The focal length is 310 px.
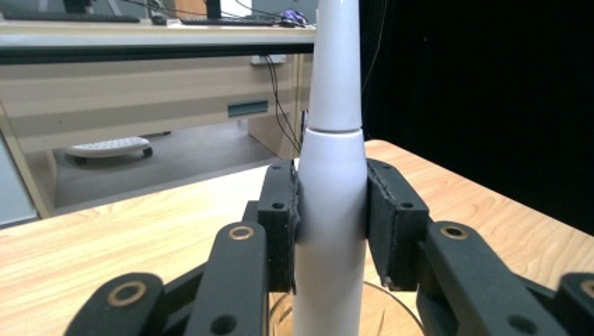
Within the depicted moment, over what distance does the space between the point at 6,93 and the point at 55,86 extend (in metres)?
0.129

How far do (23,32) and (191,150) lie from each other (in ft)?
3.223

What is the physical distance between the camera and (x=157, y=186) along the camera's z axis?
1.440m

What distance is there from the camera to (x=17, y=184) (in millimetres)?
1066

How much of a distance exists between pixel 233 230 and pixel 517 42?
1.208m

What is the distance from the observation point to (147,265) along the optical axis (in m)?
0.298

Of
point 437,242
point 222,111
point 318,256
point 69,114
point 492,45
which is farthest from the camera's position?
point 222,111

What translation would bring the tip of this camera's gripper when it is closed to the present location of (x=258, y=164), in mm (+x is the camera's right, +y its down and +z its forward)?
(-225, -28, 1578)

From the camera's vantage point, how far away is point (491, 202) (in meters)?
0.427

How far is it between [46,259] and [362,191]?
0.346m

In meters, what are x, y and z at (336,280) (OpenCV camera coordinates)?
(0.013, 0.036, 0.098)

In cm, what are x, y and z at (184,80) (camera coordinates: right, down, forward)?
(-46.7, -36.3, 125.2)

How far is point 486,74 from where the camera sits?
1.051 meters

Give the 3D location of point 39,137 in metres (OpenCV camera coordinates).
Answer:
(-0.916, -0.108, 1.073)

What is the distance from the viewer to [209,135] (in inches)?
79.48

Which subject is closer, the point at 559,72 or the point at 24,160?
the point at 559,72

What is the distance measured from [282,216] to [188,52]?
100.2cm

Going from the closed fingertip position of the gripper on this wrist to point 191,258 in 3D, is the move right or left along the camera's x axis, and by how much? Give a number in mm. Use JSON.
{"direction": "left", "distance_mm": 118}

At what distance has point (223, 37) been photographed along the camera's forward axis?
1.076 m

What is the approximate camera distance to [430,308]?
2.65 inches

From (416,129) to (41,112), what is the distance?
1451 millimetres

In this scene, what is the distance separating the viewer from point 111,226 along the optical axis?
0.346m

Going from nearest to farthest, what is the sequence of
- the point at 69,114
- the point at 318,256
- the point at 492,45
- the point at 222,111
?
the point at 318,256 → the point at 492,45 → the point at 69,114 → the point at 222,111

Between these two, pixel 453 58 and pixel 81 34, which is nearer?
pixel 81 34

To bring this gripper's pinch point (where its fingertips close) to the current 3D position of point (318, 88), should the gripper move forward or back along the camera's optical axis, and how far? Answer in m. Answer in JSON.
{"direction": "back", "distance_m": 0.025}

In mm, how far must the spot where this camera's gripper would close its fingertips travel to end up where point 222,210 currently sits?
292

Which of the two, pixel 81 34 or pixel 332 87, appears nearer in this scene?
pixel 332 87
